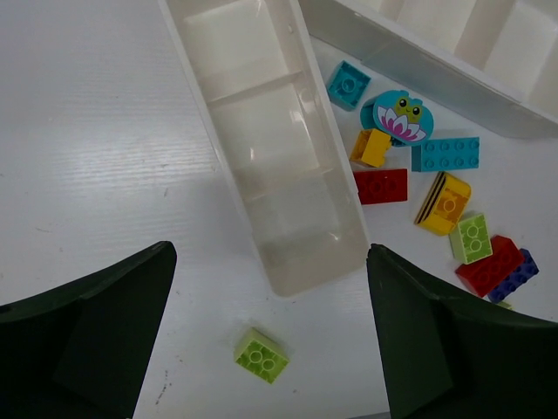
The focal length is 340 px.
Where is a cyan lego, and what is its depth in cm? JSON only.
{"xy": [452, 153], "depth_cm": 33.9}
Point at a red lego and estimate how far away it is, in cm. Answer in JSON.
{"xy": [483, 275], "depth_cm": 36.2}
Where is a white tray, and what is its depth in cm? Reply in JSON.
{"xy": [247, 56], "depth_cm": 30.8}
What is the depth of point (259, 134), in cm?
32.1
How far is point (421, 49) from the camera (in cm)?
24.7
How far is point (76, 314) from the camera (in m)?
0.082
